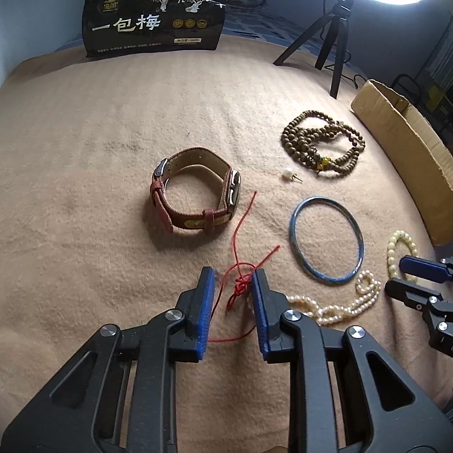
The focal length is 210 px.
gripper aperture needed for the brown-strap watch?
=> 5.4 cm
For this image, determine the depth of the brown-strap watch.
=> 12.1 cm
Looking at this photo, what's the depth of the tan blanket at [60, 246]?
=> 10.6 cm
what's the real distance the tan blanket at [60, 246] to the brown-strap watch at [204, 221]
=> 9.8 cm
